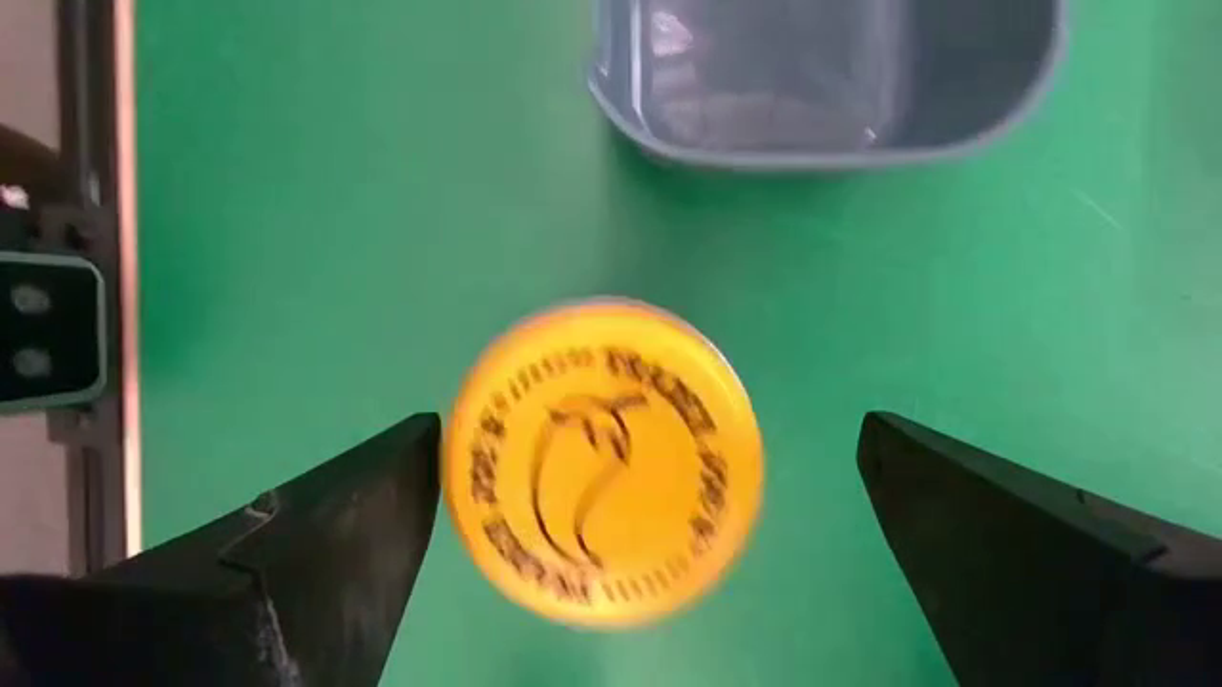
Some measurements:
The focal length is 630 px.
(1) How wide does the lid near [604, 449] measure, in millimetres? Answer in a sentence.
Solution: A grasp on the lid near [604, 449] requires a jaw opening of about 47 millimetres.
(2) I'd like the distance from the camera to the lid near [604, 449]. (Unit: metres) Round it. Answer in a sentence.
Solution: Relative to the camera, the lid near [604, 449] sits at a depth of 0.09 metres.
